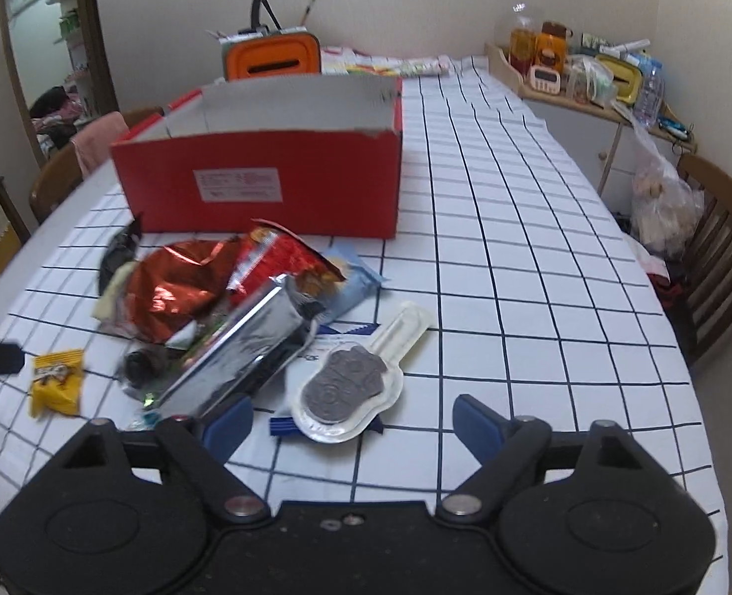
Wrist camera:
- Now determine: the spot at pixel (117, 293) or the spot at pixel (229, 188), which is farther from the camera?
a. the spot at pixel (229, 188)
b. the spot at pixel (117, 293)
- a. the spot at pixel (229, 188)
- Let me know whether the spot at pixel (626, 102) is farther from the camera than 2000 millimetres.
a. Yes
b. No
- b. No
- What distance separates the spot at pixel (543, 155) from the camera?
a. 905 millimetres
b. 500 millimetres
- b. 500 millimetres
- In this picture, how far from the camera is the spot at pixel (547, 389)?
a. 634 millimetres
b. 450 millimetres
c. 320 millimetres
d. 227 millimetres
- d. 227 millimetres
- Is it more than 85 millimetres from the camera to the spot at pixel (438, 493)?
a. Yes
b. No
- a. Yes
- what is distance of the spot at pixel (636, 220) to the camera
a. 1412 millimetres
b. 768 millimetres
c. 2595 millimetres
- b. 768 millimetres
